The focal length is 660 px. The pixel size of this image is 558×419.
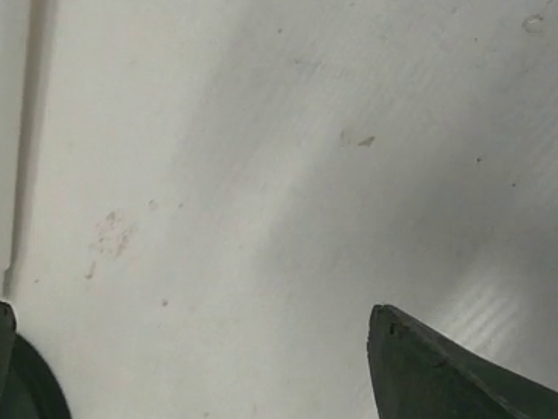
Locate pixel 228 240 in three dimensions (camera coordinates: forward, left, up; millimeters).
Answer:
(239, 19, -11)

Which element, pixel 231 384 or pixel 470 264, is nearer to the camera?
pixel 470 264

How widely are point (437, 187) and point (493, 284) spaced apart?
32mm

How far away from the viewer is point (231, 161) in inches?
9.29

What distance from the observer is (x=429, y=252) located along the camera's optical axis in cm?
20.1

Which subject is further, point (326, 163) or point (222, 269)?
point (222, 269)

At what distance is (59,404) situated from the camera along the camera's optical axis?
0.289 m

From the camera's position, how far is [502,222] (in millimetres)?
190

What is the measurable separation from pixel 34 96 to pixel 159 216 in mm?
90

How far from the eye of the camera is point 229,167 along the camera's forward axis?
0.236 metres

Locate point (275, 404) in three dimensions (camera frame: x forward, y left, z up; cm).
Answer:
(23.3, 0.2, -7.0)

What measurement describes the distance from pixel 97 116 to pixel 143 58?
0.033 m

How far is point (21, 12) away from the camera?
27.8cm

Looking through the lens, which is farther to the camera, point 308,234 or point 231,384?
point 231,384

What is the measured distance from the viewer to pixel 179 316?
25.3 cm

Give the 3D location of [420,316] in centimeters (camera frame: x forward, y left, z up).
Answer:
(20.4, -4.2, -3.3)

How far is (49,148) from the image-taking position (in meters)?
0.285

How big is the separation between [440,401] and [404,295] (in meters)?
0.103

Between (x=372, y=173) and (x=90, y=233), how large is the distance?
0.426ft

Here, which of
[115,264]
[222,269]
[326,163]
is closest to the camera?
[326,163]

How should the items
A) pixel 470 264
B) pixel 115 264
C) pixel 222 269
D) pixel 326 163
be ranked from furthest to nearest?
pixel 115 264 → pixel 222 269 → pixel 326 163 → pixel 470 264

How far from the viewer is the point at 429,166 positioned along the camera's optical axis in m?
0.200

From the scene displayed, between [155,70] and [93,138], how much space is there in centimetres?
4.3
